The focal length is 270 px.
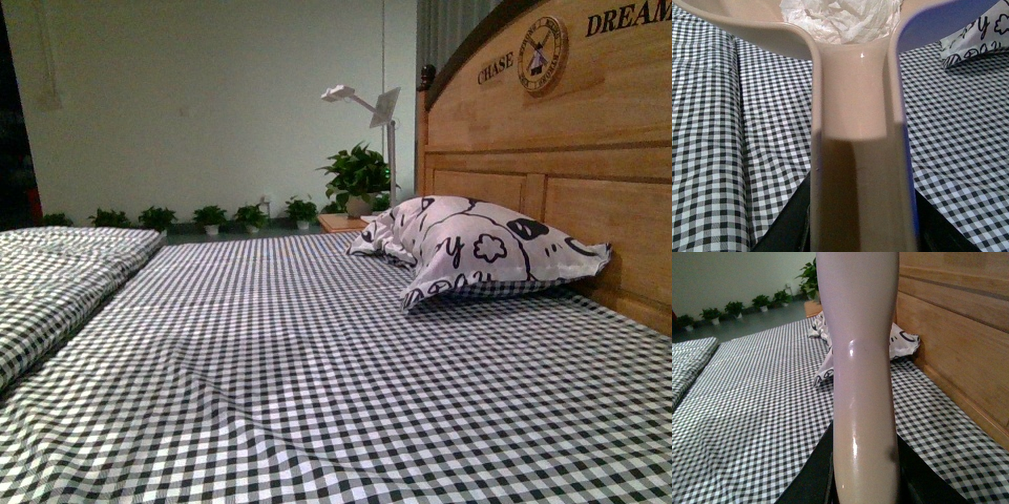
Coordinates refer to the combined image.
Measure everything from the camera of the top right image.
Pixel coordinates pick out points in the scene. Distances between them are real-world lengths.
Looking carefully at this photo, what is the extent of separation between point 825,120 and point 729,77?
2.219 ft

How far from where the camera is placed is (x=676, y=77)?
643 millimetres

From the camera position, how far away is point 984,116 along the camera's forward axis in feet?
2.29

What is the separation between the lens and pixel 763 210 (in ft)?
1.59

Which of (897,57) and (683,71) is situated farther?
(683,71)

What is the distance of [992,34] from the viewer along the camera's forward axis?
81.3 centimetres

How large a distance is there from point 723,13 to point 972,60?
892mm

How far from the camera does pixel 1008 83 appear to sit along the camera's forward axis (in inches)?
31.64

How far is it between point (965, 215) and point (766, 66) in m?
0.67

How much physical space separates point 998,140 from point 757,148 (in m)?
0.55

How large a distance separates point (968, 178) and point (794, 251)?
0.56 m

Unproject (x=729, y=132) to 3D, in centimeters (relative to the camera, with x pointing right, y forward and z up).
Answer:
(-22.5, 53.6, -1.2)

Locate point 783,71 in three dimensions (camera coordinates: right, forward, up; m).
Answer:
(-0.176, 0.821, 0.167)

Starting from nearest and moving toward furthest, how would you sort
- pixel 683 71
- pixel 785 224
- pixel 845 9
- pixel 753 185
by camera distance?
pixel 785 224 < pixel 845 9 < pixel 753 185 < pixel 683 71

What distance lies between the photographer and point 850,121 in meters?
0.10

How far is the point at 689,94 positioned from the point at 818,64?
1.990 ft

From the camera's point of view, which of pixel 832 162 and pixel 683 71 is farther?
pixel 683 71

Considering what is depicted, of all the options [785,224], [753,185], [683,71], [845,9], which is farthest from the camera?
[683,71]

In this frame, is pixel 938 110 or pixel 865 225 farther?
pixel 938 110

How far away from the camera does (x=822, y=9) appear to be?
0.486 feet

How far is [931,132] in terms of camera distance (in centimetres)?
64.6

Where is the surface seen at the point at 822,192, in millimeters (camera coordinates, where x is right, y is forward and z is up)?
(-5, 76, -19)

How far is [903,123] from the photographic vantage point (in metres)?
0.08
